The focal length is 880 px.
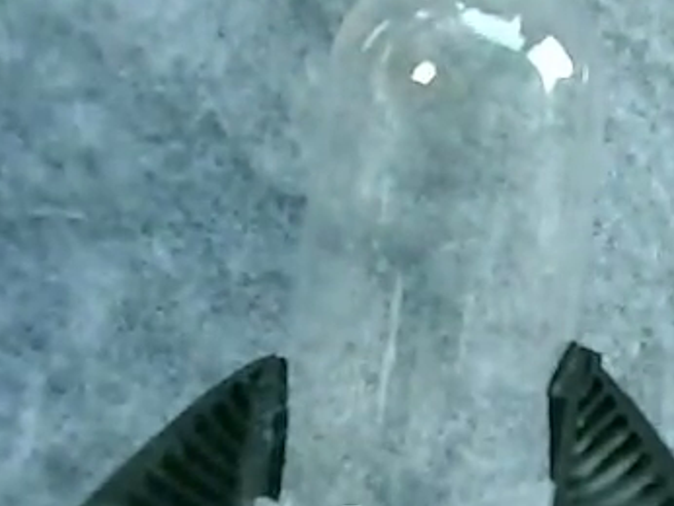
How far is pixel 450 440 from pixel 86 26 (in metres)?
0.087

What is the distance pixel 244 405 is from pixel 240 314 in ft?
0.099

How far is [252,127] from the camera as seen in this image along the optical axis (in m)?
0.137

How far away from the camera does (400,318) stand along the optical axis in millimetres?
145

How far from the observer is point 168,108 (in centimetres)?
13.4

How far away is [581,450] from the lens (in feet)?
0.338

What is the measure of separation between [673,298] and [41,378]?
10.8 cm

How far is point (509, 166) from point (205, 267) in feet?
0.173

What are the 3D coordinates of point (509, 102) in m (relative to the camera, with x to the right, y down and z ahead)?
(0.029, -0.025, 0.145)

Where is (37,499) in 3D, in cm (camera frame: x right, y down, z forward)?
(-4.2, 3.5, 13.3)

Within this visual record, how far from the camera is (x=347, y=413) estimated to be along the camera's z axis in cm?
14.4

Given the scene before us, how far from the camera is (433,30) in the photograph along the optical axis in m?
0.140

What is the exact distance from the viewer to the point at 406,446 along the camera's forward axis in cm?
14.6

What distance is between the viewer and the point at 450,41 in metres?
0.140

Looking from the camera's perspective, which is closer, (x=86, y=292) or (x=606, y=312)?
(x=86, y=292)

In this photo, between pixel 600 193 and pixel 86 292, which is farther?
pixel 600 193

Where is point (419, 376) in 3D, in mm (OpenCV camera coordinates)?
(14, 21, 146)

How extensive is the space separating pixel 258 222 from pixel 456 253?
0.034 metres

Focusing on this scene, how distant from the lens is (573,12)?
15.0 cm
